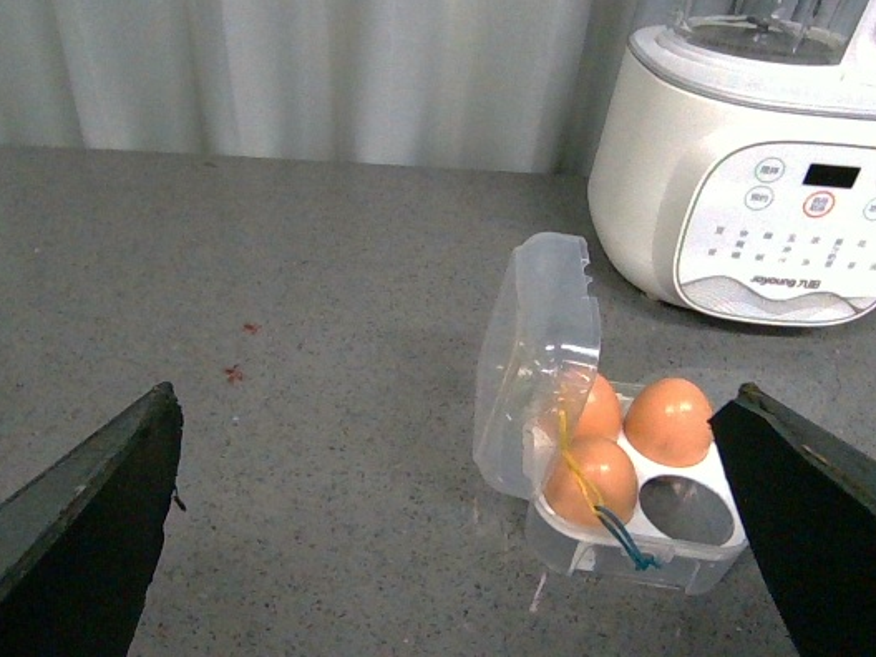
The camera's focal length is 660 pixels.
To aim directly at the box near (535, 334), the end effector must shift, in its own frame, down.
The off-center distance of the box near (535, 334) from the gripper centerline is 4.8 cm to the right.
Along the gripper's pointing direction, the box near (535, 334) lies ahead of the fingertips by 12.8 cm.
